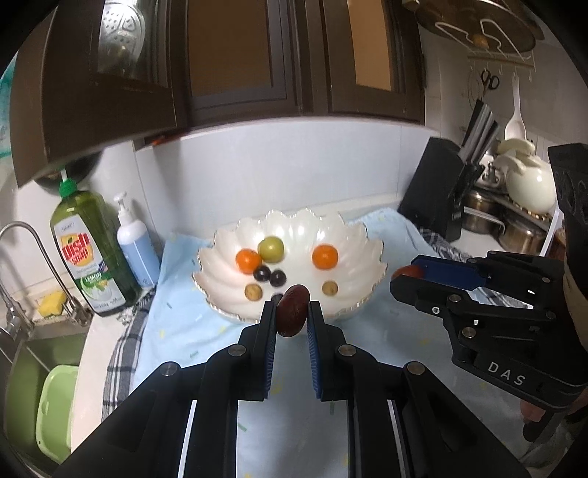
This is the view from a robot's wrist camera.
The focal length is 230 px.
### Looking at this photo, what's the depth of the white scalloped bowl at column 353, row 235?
381 millimetres, roughly.

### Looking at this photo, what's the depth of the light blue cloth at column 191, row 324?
296 millimetres, roughly.

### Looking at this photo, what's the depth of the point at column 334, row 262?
371 millimetres, roughly.

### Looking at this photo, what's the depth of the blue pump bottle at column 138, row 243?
315 millimetres, roughly.

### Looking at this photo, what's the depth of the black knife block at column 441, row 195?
394 millimetres, roughly.

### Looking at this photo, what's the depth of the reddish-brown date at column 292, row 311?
116 millimetres, roughly.

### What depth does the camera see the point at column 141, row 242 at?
It's roughly 321 millimetres from the lens.

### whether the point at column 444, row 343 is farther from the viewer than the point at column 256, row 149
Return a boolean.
false

